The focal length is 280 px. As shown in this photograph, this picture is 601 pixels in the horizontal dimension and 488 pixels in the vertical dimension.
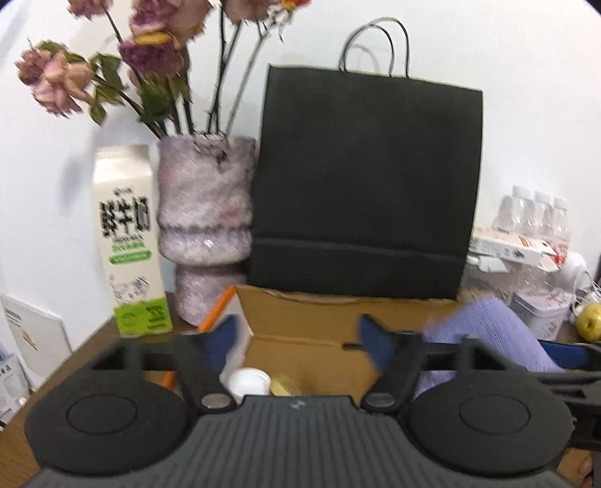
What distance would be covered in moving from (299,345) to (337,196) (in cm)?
18.0

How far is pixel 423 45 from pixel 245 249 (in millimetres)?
407

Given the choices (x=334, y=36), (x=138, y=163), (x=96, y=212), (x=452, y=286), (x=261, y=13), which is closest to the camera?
(x=261, y=13)

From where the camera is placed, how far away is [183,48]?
0.636 feet

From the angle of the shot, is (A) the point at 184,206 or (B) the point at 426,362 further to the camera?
(A) the point at 184,206

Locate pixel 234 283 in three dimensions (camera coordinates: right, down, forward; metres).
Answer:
(-0.080, 0.041, 0.339)

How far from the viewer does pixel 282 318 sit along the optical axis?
1.060ft

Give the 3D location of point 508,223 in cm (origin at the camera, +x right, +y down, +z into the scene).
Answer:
(35.0, -4.6, 37.3)

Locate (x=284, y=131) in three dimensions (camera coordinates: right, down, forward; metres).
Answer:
(-0.016, -0.126, 0.280)

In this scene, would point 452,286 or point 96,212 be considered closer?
point 96,212

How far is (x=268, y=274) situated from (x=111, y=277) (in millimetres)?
188

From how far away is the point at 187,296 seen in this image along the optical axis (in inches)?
13.30

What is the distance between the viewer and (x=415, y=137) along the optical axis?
0.868ft

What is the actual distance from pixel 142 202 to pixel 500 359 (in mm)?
327

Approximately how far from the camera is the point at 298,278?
32.0cm

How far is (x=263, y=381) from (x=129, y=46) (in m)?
0.334

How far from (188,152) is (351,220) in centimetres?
19.1

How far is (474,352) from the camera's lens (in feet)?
0.262

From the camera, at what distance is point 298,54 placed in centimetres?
34.1

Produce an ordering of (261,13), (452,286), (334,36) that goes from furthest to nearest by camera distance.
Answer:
1. (334,36)
2. (452,286)
3. (261,13)

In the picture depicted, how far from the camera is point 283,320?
32.3 cm

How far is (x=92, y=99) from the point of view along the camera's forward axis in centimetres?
20.5

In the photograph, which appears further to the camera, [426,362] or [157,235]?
[157,235]
